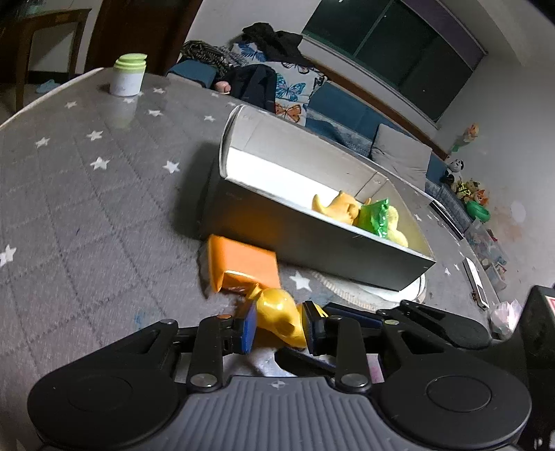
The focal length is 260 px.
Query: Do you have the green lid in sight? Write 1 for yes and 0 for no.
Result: 1
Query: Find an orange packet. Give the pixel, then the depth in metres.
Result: 243,267, 0.20 m
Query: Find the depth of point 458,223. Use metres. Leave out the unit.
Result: 1.92
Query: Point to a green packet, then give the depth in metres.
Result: 376,217, 0.29 m
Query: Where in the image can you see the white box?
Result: 323,239
